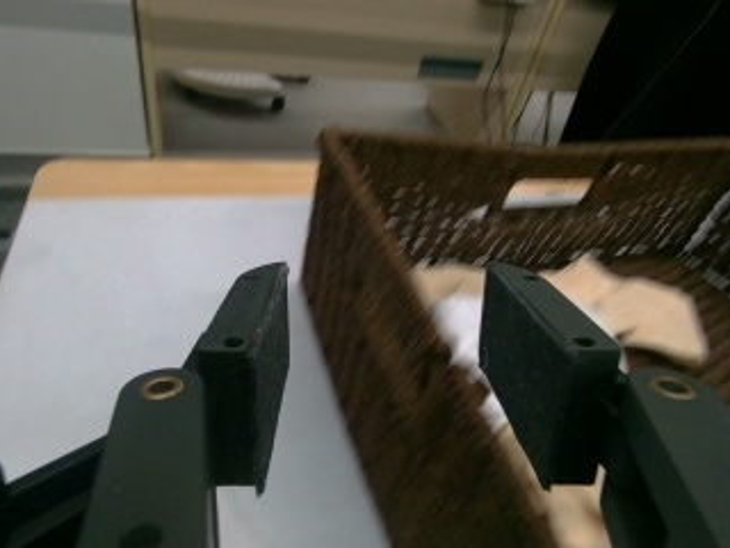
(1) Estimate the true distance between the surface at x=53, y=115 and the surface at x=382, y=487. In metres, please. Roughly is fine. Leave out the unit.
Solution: 1.46
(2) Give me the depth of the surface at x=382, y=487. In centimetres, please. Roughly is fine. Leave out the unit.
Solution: 25
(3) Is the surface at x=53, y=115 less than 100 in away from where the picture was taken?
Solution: Yes.
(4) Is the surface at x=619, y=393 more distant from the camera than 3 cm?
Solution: Yes.
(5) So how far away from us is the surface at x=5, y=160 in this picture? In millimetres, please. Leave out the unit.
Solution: 1332
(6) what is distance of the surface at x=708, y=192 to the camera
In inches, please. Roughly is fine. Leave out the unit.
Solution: 18
